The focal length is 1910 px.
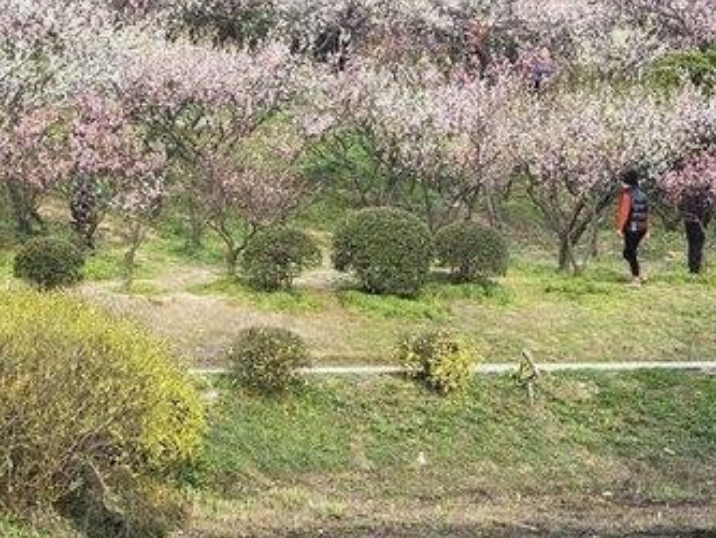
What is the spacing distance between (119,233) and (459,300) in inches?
389

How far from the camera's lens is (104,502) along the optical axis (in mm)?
23350

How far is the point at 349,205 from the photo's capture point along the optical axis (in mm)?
48302

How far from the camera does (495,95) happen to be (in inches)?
1748

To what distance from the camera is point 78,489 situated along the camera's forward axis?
23.2m

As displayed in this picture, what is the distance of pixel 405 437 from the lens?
30.5m

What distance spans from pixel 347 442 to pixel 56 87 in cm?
1663

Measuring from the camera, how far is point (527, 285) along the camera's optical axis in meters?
38.6

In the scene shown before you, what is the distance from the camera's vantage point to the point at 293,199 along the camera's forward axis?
41.0 metres

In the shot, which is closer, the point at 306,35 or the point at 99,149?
the point at 99,149

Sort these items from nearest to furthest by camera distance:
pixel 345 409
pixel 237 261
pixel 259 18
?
pixel 345 409, pixel 237 261, pixel 259 18

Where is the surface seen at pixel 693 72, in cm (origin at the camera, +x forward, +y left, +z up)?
(4831, -851, 499)

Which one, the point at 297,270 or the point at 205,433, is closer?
the point at 205,433

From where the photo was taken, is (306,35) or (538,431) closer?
(538,431)

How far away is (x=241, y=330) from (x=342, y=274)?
224 inches

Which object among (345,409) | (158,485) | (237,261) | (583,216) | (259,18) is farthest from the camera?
(259,18)

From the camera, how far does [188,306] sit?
114 feet

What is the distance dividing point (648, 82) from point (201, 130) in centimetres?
1131

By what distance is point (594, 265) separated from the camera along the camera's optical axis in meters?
43.3

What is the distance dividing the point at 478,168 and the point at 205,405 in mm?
14982

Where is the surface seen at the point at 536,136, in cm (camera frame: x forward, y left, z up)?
(4185, -392, 291)

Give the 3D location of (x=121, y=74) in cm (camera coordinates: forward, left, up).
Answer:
(4422, 549, 452)

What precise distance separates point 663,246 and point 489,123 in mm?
6646
